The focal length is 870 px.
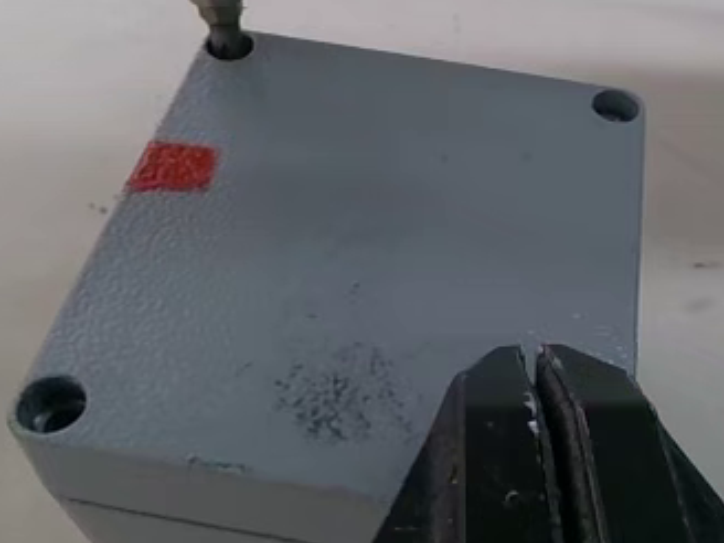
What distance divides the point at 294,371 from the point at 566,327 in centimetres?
3.3

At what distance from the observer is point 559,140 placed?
0.423 feet

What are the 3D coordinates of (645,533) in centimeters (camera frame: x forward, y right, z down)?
(6.3, 2.1, 2.0)

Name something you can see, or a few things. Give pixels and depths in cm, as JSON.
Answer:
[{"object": "grey lid", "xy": [358, 252], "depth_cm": 11.5}]

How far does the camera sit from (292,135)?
5.09 inches

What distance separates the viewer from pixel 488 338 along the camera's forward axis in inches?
4.16

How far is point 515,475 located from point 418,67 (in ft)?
0.277

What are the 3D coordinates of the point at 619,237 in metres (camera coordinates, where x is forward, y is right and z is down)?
(0.117, 0.035, -0.005)

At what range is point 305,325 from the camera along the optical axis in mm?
108

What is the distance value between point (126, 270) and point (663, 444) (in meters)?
0.071

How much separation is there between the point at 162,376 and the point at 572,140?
6.8cm

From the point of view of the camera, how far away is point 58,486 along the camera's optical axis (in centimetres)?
10.6

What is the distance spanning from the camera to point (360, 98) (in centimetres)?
13.5

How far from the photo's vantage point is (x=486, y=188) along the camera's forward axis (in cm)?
12.3

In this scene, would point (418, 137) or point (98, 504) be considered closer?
point (98, 504)

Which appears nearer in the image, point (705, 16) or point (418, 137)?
point (418, 137)

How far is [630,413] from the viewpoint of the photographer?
7.6 centimetres

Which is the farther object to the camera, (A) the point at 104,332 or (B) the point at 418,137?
(B) the point at 418,137
